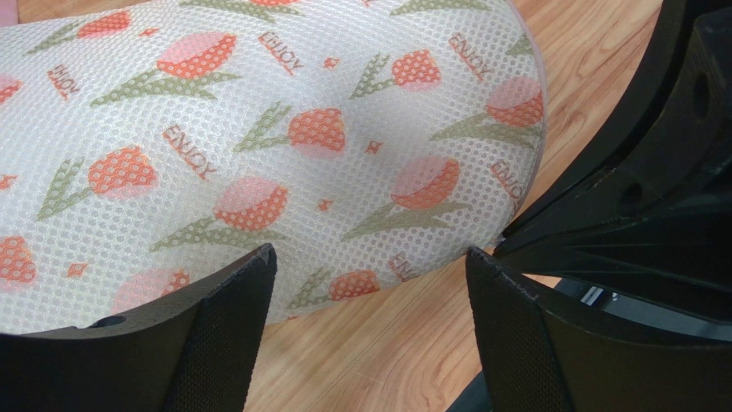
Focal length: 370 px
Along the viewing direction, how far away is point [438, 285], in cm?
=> around 20.2 centimetres
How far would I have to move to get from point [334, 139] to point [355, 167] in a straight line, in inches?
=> around 0.6 inches
